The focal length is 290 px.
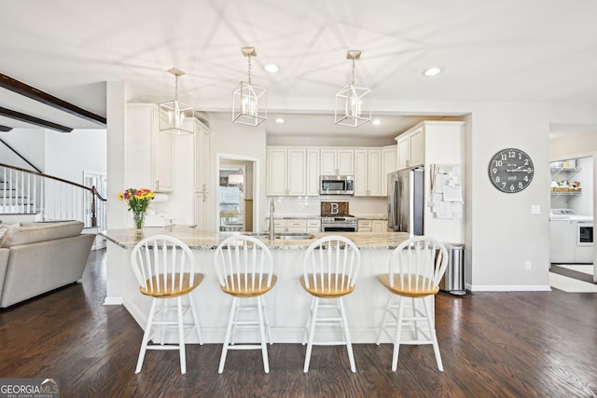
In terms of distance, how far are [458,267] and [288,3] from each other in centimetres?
359

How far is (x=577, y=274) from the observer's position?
4.68m

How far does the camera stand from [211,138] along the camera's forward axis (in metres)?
4.83

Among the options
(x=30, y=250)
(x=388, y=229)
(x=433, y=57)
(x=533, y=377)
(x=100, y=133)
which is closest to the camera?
(x=533, y=377)

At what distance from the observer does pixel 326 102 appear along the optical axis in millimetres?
3789

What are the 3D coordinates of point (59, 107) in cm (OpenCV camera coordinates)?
(-335, -128, 403)

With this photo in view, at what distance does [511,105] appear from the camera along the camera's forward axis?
387 cm

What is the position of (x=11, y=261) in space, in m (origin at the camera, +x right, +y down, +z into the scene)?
(-3.11, 0.68, 3.12)

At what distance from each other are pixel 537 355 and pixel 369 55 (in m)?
2.84

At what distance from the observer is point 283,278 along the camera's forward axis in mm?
2484

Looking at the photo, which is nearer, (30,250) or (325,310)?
(325,310)

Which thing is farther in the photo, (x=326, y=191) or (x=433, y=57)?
(x=326, y=191)

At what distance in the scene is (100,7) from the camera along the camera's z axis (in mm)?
1995

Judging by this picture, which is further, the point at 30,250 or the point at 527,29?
the point at 30,250

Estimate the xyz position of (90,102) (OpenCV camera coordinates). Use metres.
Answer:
(-2.89, -1.35, 4.00)

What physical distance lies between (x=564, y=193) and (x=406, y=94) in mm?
4959

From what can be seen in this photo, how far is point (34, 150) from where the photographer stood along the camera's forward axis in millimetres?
6508

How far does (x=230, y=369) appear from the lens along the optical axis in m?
2.07

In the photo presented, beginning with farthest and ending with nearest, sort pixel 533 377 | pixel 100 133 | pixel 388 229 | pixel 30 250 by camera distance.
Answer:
pixel 100 133
pixel 388 229
pixel 30 250
pixel 533 377

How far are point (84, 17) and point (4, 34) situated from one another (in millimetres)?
843

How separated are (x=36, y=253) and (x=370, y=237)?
3.83 meters

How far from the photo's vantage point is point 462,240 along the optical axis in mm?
4031

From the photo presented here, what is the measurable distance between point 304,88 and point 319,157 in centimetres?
261
